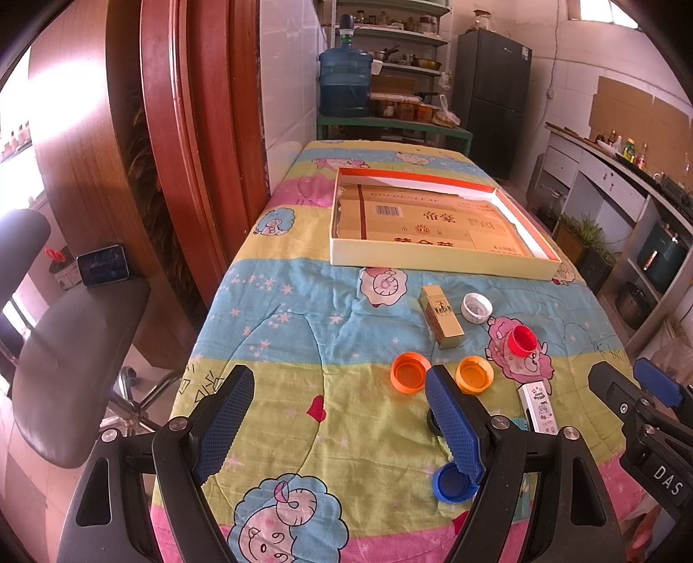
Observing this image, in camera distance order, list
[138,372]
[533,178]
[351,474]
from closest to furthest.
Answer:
[351,474] → [138,372] → [533,178]

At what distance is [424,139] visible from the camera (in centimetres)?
180.5

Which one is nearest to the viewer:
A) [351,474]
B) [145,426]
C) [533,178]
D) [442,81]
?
[351,474]

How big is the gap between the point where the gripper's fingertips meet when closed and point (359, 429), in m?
0.065

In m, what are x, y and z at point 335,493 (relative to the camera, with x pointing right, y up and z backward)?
(-0.003, -0.122, -0.133)

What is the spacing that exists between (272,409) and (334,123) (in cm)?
132.1

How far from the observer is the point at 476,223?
35.7cm

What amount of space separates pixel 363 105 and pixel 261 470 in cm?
143.9

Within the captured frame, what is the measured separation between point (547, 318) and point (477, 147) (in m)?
2.351

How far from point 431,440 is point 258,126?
42.4cm

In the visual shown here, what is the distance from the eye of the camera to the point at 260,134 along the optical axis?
0.333m

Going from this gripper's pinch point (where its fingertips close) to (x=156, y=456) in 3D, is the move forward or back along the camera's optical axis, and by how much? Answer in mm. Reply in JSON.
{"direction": "back", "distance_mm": 80}

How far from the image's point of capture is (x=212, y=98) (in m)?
0.228

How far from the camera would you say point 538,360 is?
199 mm

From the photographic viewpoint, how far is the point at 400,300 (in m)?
0.248

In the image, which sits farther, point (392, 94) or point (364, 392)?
point (392, 94)

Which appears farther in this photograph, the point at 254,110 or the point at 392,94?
the point at 392,94

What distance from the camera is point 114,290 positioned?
1.262ft

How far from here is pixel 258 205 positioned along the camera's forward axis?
37.6 centimetres

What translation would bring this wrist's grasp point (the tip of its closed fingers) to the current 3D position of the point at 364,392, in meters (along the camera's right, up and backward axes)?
(0.017, -0.034, -0.054)

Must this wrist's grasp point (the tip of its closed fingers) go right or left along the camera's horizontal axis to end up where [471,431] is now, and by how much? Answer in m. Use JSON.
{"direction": "right", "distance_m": 0.040}

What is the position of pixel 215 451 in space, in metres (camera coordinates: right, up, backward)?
(-0.040, -0.050, -0.069)

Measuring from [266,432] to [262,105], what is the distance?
416 millimetres

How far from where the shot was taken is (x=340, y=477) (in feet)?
0.462

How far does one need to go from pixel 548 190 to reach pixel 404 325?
1804 millimetres

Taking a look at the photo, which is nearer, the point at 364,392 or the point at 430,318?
the point at 364,392

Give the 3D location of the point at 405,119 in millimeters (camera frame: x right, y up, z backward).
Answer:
(333, 923, -1143)
